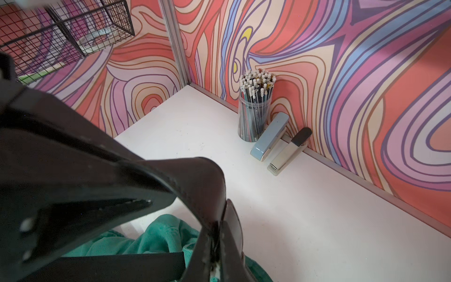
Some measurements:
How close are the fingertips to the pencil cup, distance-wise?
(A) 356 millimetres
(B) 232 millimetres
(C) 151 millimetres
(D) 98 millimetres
(A)
